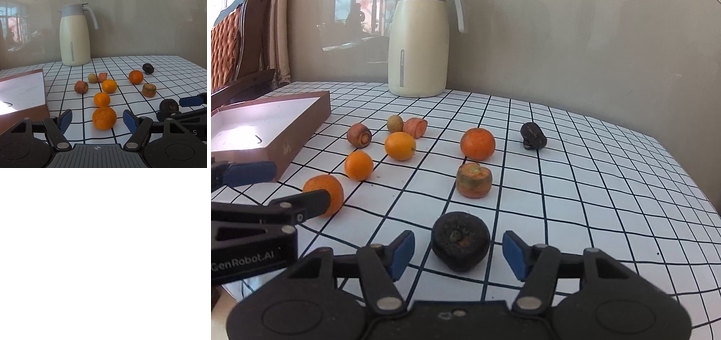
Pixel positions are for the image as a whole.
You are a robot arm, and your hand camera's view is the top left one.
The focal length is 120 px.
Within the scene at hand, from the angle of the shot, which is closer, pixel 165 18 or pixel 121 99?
pixel 121 99

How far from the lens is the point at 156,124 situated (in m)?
0.09

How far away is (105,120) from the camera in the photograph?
170 millimetres

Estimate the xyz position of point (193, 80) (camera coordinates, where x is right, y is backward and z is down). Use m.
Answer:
(0.330, -0.337, -0.013)

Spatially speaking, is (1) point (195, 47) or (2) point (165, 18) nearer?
(2) point (165, 18)

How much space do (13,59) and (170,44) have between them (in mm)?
975

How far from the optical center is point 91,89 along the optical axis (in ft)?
0.99

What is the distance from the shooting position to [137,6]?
52.6 cm

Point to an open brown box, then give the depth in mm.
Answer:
(19, 91), 286 mm

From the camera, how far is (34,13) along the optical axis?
0.46 m

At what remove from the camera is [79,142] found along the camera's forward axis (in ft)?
0.52

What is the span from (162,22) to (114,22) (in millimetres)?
312

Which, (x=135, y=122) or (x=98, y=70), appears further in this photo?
(x=98, y=70)

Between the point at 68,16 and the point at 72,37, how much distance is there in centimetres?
8.9

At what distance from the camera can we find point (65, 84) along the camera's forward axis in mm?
332

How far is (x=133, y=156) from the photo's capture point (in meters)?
0.05

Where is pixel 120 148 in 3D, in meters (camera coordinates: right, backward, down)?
(0.010, -0.061, 0.037)
